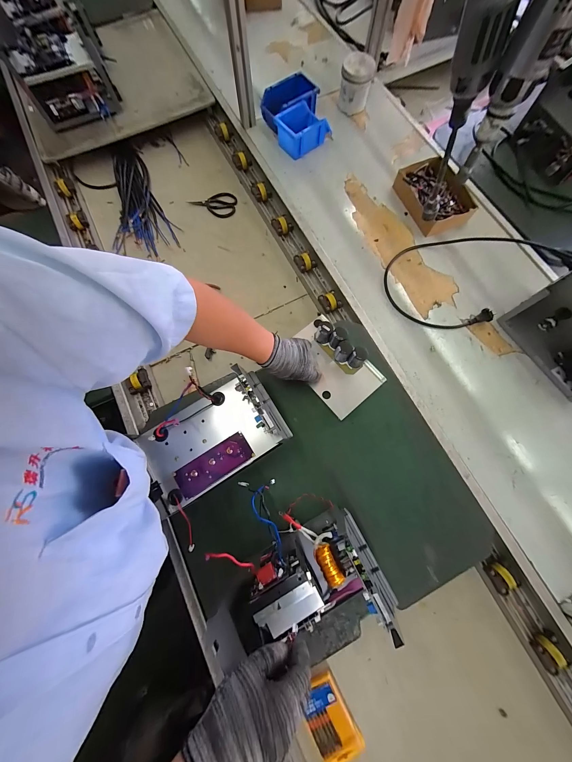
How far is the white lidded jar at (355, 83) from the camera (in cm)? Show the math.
Edges: (364, 52), (345, 114)
True size ≈ 21.0 cm
Size in pixels = √((364 − 345)² + (114 − 52)²) = 65 px
Focal length ≈ 270 px
Distance = focal length × true size / size in pixels = 270 × 21.0 / 65 = 87.2 cm
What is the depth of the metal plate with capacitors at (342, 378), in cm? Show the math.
Edges: (300, 330), (365, 400)
True size ≈ 22.0 cm
Size in pixels = √((365 − 300)² + (400 − 330)²) = 96 px
Distance = focal length × true size / size in pixels = 270 × 22.0 / 96 = 61.9 cm
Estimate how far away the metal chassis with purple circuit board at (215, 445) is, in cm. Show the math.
Edges: (152, 485), (275, 405)
True size ≈ 25.1 cm
Size in pixels = √((275 − 152)² + (485 − 405)²) = 147 px
Distance = focal length × true size / size in pixels = 270 × 25.1 / 147 = 46.1 cm
